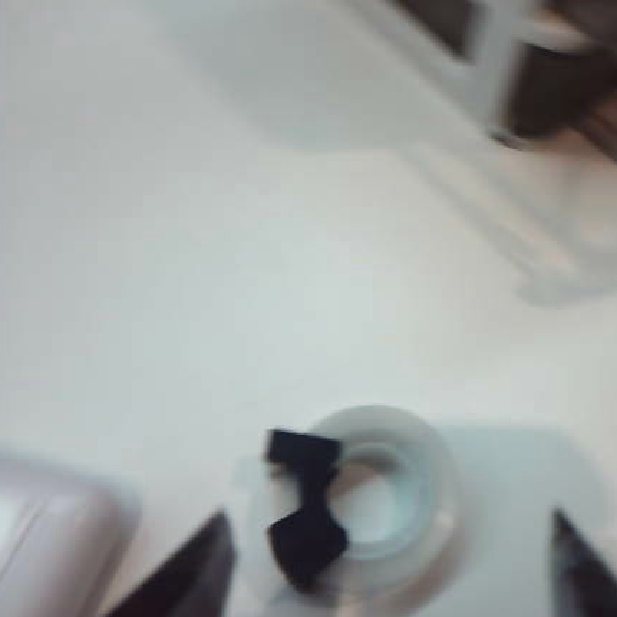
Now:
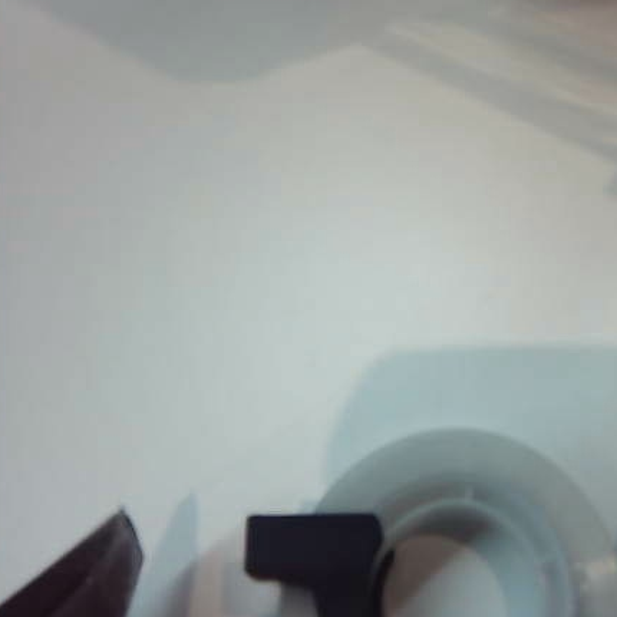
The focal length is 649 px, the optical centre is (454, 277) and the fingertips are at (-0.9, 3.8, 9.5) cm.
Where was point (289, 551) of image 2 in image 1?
[291, 451]
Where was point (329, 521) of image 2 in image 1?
[315, 439]
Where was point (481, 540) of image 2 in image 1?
[388, 472]
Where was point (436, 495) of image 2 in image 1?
[375, 440]
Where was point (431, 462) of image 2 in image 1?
[373, 422]
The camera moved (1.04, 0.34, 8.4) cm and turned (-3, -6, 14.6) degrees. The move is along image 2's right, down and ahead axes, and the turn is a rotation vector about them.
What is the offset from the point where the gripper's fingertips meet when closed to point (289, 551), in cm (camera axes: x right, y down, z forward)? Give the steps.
Same point in image 1: (291, 451)
Lens distortion: small
With the camera's turn undone = (291, 451) rotated by (3, 6, -14.6) degrees = (406, 439)
Shift in x = 406 - 289 = 117 px
Pixels from centre = 406 - 454 = -48 px
Depth = (focal length · move right - pixels from centre · move ahead) / shift = (649 · 1.04 - (-48) · 8.4) / 117 = (674.96 - (-403.2)) / 117 = 1078.16 / 117 = 9.2 cm
Right of the camera = (x - centre x) · depth / focal length = (289 - 454) · 9.2 / 649 = -2.3 cm
Down from the camera = (y - centre y) · depth / focal length = (551 - 277) · 9.2 / 649 = 3.9 cm
From the fingertips = (right, down, depth) - fingertips = (-2.3, 3.9, 9.2) - (-0.9, 3.8, 9.5) = (-1.4, 0.1, -0.3) cm
Would the fingertips close on that exact spot? yes
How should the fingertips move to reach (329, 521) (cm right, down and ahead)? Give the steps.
Same point in image 1: (315, 439)
Lens distortion: small
With the camera's turn undone = (315, 439) rotated by (3, 6, -14.6) degrees = (425, 422)
Shift in y = 422 - 521 = -99 px
Pixels from centre = 422 - 277 = 145 px
Depth = (focal length · move down - pixels from centre · move ahead) / shift = (649 · 0.34 - 145 · 8.4) / (-99) = (220.66 - 1218) / (-99) = -997.34 / (-99) = 10.1 cm
Right of the camera = (x - centre x) · depth / focal length = (329 - 454) · 10.1 / 649 = -1.9 cm
Down from the camera = (y - centre y) · depth / focal length = (521 - 277) · 10.1 / 649 = 3.8 cm
From the fingertips = (right, down, depth) - fingertips = (-1.9, 3.8, 10.1) - (-0.9, 3.8, 9.5) = (-1.0, 0.0, 0.6) cm
Would the fingertips close on that exact spot? maybe
